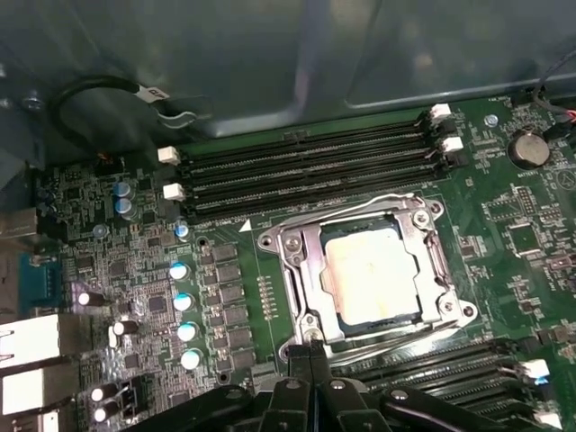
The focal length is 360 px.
### As seen in the photo, which lies farther from the camera: point (x=286, y=234) or point (x=40, y=397)?
Point (x=286, y=234)

### Estimate the distance between the camera and the lowered cpu cover at (x=301, y=265).
17.7 cm

### Where along the depth axis is point (x=373, y=151), counting from the camera?
19.9 cm

### please estimate depth for point (x=511, y=415)
16.3 cm

### what is distance of point (x=247, y=167) to the camera
19.2 cm

